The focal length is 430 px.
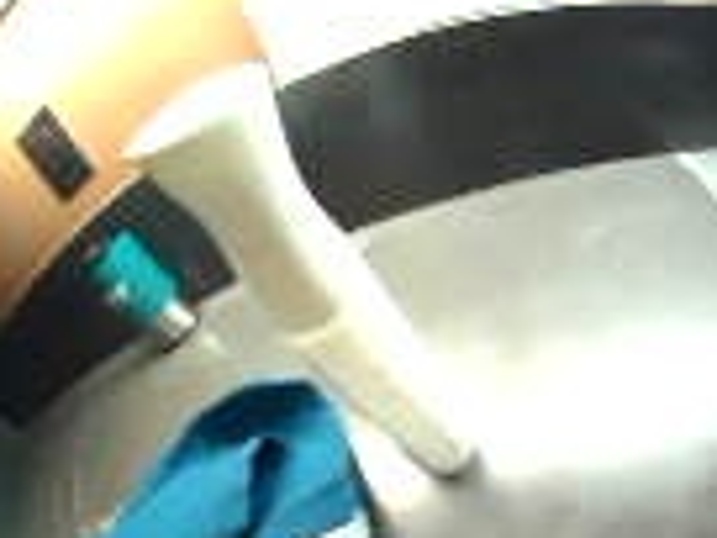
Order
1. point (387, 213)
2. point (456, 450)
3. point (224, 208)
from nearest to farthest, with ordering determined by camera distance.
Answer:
1. point (224, 208)
2. point (456, 450)
3. point (387, 213)

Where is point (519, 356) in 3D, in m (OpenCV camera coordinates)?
(0.126, 0.066, 0.319)

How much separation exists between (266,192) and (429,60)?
1.080ft

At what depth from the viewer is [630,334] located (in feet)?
0.95

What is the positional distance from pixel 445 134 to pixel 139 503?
0.48 metres

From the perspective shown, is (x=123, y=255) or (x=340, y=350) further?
(x=123, y=255)

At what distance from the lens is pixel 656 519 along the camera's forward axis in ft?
0.61

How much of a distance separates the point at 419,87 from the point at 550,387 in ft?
1.08

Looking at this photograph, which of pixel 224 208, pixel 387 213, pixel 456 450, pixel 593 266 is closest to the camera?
pixel 224 208

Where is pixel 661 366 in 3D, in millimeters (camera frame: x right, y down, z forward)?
(220, 61, 257)

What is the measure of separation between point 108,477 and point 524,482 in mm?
496

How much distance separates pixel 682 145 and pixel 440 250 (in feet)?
1.07

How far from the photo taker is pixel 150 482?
36.1 centimetres

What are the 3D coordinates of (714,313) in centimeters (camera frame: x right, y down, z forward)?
(28.1, 1.7, 26.6)

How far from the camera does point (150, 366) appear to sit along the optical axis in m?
0.58

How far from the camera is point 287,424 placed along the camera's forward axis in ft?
1.16

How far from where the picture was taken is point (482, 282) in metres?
0.39

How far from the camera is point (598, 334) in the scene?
0.991 feet

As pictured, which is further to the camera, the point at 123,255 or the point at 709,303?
the point at 123,255

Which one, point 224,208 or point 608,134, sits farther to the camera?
point 608,134

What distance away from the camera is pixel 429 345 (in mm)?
366

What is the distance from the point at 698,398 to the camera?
22.7 cm

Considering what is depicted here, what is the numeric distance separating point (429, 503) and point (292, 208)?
0.707 ft
